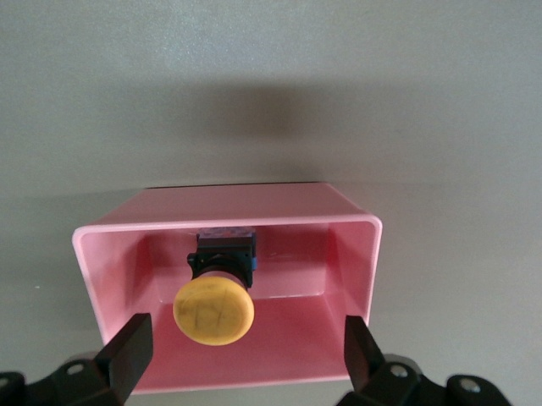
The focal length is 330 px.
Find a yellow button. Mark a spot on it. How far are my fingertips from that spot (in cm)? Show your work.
Where the fingertips would meet: at (251, 323), depth ≈ 16.4 cm
Yellow button: at (213, 308), depth ≈ 15.4 cm
Ahead = object depth - fingertip depth = 15.4 - 16.4 = -1.0 cm
Right of the fingertips ≈ -1.7 cm
Down from the fingertips ≈ -1.1 cm
Total distance = √(ahead² + right² + down²) = √((-1.0)² + (-1.7)² + (-1.1)²) = 2.3 cm
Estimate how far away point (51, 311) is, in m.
0.245
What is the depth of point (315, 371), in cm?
20.0
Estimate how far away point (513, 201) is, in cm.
23.9
